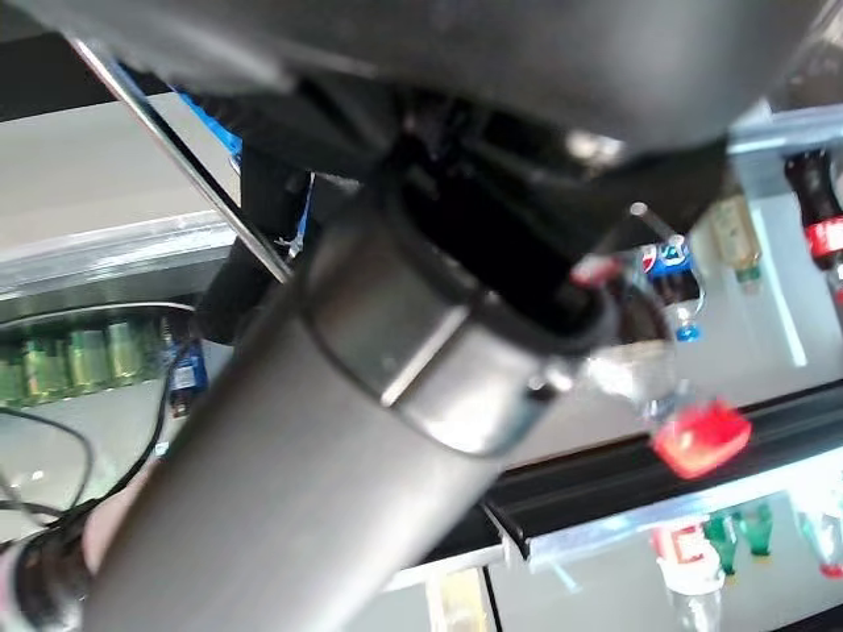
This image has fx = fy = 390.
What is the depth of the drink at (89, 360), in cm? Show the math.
True size ≈ 5.7 cm
Opposite edges: (70, 363), (107, 358)
Size in the image = sqrt((107 - 70)^2 + (363 - 358)^2) = 37 px
Depth = focal length * true size / size in the image = 390 * 5.7 / 37 = 60.1 cm
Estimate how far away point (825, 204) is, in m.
0.544
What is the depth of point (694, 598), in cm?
47.6
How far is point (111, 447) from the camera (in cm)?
65.9
